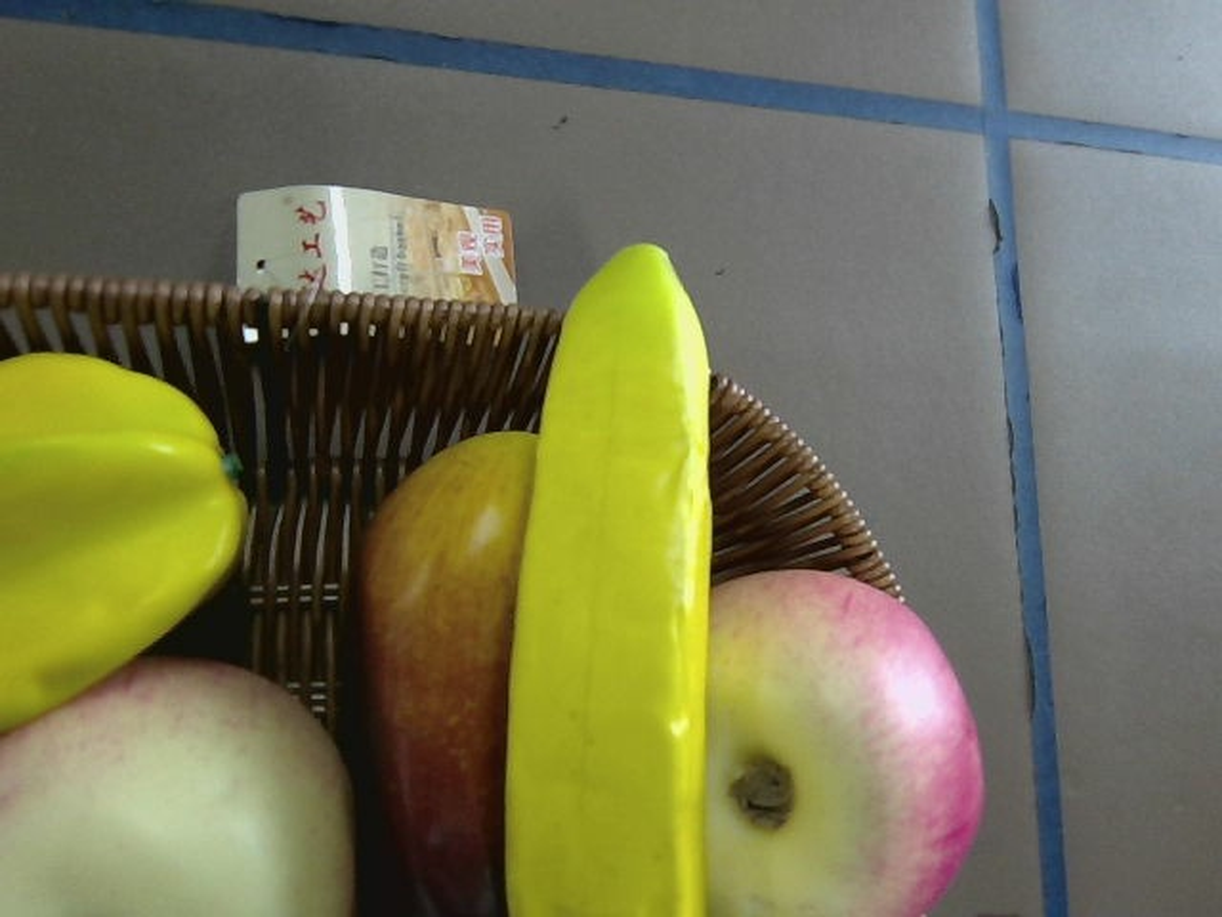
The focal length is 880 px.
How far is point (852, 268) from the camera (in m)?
0.288
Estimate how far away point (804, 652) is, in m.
0.176
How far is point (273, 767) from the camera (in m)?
0.160
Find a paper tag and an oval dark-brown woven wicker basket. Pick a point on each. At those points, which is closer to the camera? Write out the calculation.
Paper tag: at (325, 237), depth: about 22.9 cm
Oval dark-brown woven wicker basket: at (333, 392), depth: about 20.7 cm
Comparison: 20.7 < 22.9
Closer to the camera: oval dark-brown woven wicker basket
